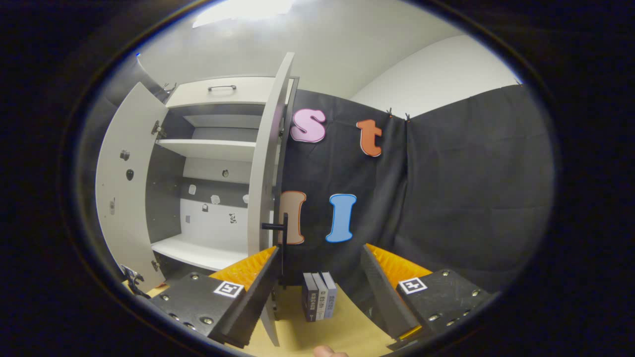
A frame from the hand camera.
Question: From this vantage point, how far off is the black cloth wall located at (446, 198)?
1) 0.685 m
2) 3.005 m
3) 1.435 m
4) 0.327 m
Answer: 1

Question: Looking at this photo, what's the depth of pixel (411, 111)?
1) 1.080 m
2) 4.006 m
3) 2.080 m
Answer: 1

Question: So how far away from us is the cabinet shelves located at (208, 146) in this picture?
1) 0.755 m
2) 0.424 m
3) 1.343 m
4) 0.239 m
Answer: 2

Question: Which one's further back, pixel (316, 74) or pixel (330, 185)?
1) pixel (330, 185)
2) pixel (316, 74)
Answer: 2

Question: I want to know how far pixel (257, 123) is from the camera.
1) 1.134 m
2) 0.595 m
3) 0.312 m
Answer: 2

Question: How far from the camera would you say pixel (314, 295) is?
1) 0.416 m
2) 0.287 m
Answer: 1

